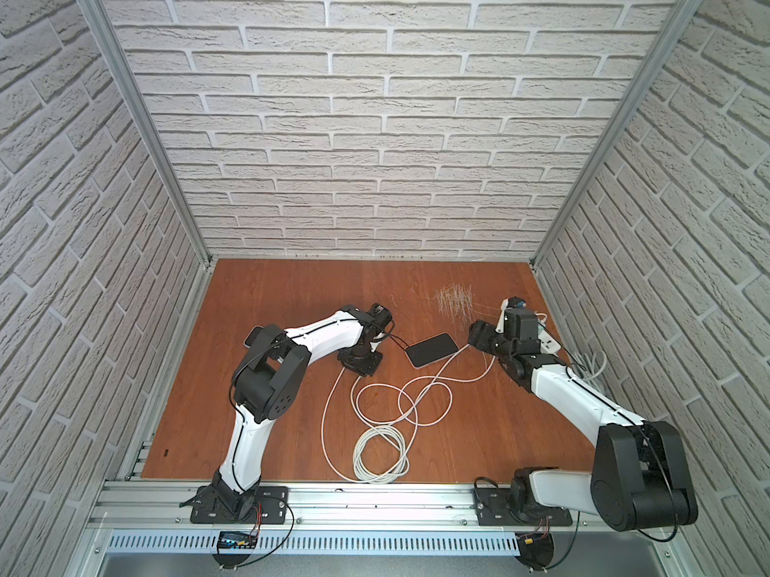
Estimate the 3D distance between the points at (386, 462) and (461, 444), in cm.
18.9
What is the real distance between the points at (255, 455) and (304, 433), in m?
0.252
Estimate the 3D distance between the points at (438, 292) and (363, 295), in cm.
24.9
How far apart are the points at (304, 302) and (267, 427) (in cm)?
56.2
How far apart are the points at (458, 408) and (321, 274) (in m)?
0.598
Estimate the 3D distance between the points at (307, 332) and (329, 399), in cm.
37.7
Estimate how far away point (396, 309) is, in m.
1.098
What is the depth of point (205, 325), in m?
1.057
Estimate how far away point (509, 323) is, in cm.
71.4
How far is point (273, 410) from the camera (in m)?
0.529
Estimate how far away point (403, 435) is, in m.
0.845
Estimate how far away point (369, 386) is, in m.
0.936
